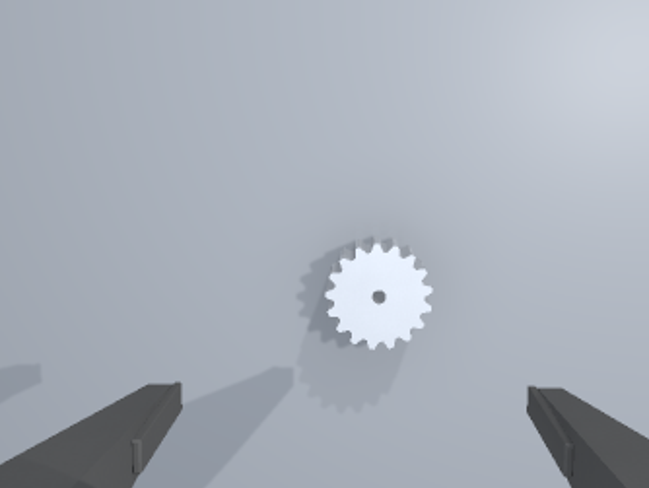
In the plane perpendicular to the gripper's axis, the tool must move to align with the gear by 0.005 metres to the right and 0.005 metres up.
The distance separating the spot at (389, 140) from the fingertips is 0.131 metres.
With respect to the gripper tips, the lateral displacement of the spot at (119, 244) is 0.105 metres to the left.
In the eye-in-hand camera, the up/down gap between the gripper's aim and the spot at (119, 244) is 0.014 metres up.
